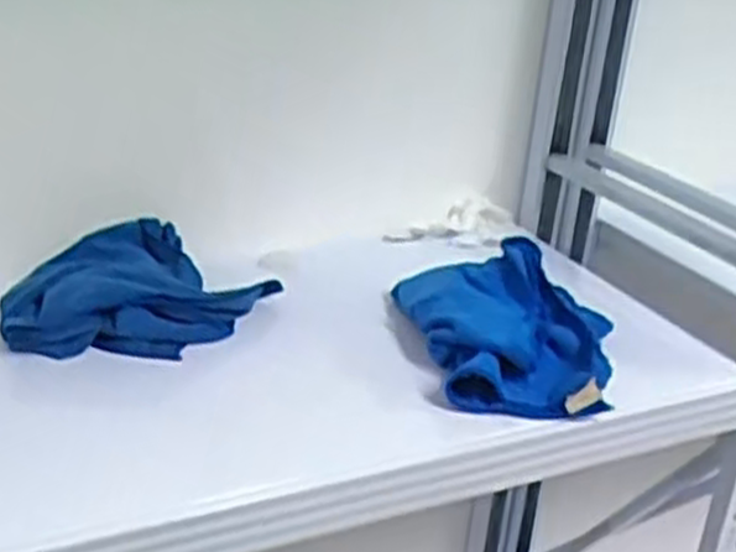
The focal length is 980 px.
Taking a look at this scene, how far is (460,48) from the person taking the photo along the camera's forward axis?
3.181 feet

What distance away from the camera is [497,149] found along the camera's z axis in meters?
1.166

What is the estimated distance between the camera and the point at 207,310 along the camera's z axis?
0.892 meters

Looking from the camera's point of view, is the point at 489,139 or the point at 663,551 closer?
the point at 489,139

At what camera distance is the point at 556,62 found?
1.000 meters

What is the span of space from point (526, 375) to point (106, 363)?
360 millimetres

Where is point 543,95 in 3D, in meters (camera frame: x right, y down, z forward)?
(0.191, -0.196, 1.072)

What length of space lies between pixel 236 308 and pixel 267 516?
26.7 cm

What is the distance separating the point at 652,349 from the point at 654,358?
0.011 m

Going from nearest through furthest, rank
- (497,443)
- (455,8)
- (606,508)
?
(497,443)
(455,8)
(606,508)

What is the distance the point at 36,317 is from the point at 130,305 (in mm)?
79

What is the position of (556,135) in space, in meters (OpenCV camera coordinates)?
(0.220, -0.164, 1.151)

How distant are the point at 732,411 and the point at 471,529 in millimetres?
541

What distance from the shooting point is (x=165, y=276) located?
0.909 m

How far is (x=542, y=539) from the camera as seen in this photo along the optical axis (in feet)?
4.537

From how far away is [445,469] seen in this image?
0.769m

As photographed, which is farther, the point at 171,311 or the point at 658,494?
the point at 658,494

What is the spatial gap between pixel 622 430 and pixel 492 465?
13.1cm

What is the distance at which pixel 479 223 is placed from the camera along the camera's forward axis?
1.141 m

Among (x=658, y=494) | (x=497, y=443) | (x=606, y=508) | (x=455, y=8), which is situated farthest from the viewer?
(x=606, y=508)

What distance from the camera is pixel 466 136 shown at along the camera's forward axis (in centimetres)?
114.2

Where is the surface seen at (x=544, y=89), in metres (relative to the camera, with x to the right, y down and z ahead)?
(0.190, -0.200, 1.056)
